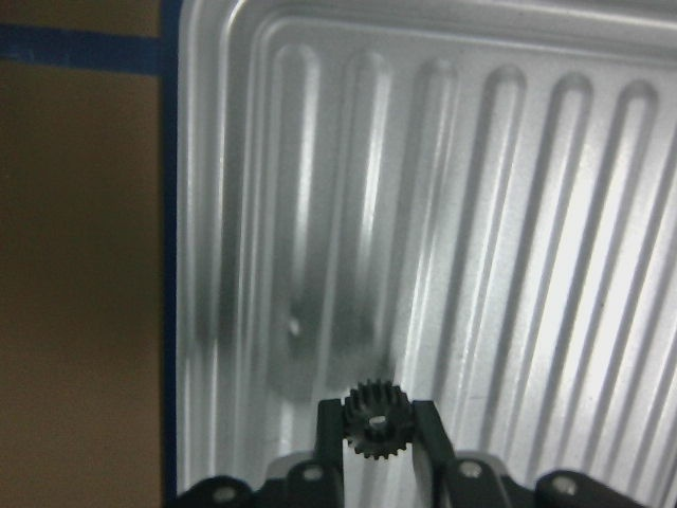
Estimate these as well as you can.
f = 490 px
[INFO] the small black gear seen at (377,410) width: 2 cm
